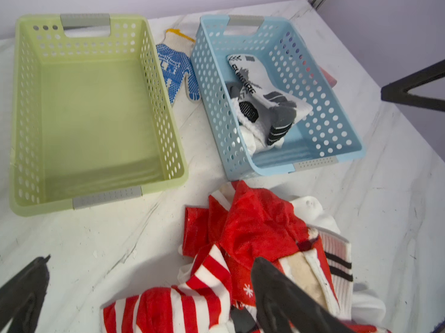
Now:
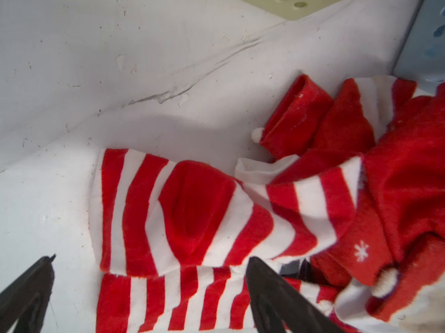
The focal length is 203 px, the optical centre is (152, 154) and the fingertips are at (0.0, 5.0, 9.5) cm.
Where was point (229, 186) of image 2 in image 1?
[167, 294]
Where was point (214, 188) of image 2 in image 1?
[161, 300]
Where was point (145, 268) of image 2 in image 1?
out of view
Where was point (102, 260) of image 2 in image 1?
out of view
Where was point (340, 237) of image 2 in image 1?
[231, 289]
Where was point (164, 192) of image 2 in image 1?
[138, 317]
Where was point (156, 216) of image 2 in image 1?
out of view
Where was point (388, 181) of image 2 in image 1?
[233, 247]
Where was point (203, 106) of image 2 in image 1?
[146, 251]
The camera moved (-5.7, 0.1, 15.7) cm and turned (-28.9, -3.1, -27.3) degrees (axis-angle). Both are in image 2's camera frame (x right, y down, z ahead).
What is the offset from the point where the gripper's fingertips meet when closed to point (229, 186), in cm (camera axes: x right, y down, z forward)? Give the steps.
Same point in image 1: (167, 294)
Lens distortion: small, but non-square pixels can throw off triangulation
Estimated depth: about 12.2 cm
Right of the camera = (x - centre x) * depth / focal length = (229 - 152) * 12.2 / 203 = 4.6 cm
Down from the camera = (y - centre y) * depth / focal length = (186 - 154) * 12.2 / 203 = 1.9 cm
From the fingertips = (right, down, depth) - fingertips = (4.6, 1.9, 12.2) - (0.0, 5.0, 9.5) = (4.6, -3.1, 2.7) cm
Would closing now pinch that exact spot? no
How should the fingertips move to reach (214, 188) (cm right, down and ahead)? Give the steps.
Same point in image 1: (161, 300)
Lens distortion: small
Corrected for the turn = (161, 300) rotated by (28.9, 3.1, 27.3) degrees = (135, 174)
Shift in x = 135 - 214 = -79 px
Pixels from centre = 135 - 152 = -17 px
Depth = (focal length * move right - pixels from centre * move ahead) / shift = (203 * (-5.7) - (-17) * 15.7) / (-79) = (-1157.1 - (-266.9)) / (-79) = -890.2 / (-79) = 11.3 cm
Right of the camera = (x - centre x) * depth / focal length = (214 - 152) * 11.3 / 203 = 3.5 cm
Down from the camera = (y - centre y) * depth / focal length = (188 - 154) * 11.3 / 203 = 1.9 cm
From the fingertips = (right, down, depth) - fingertips = (3.5, 1.9, 11.3) - (0.0, 5.0, 9.5) = (3.5, -3.1, 1.8) cm
Would closing now pinch that exact spot? no
